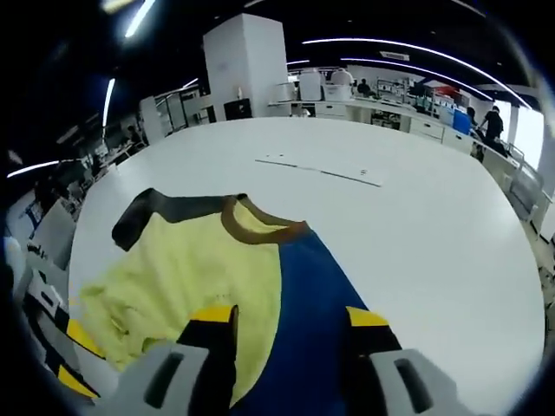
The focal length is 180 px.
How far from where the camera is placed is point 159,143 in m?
1.111

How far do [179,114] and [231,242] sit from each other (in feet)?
21.816

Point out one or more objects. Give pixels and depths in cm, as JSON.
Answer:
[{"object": "blue sleeve", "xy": [303, 321], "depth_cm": 12.8}]

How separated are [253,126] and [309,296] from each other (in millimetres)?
860

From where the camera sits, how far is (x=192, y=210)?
0.280 meters

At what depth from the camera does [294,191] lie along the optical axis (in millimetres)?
300

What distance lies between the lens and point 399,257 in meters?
0.179

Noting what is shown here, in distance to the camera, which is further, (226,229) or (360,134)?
(360,134)

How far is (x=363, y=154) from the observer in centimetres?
41.3

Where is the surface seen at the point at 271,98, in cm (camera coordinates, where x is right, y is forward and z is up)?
(-20.4, 215.9, 176.0)

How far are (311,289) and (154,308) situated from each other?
16.5 centimetres

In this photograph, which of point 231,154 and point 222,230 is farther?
point 231,154

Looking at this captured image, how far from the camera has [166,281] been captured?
0.161 meters

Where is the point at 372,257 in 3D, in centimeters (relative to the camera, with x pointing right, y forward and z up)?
(9.5, 18.4, -3.9)

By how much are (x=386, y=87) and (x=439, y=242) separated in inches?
270.99

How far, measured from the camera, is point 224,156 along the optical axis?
0.490 metres

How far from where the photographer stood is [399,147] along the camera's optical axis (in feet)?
1.525

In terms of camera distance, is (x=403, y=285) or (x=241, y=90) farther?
(x=241, y=90)
